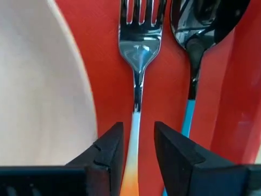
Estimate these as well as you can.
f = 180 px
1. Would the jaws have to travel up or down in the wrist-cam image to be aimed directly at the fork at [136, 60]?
up
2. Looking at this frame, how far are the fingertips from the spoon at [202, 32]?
around 2.7 in
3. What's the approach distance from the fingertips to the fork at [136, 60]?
around 0.6 in
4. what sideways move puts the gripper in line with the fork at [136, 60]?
left by 0.1 in
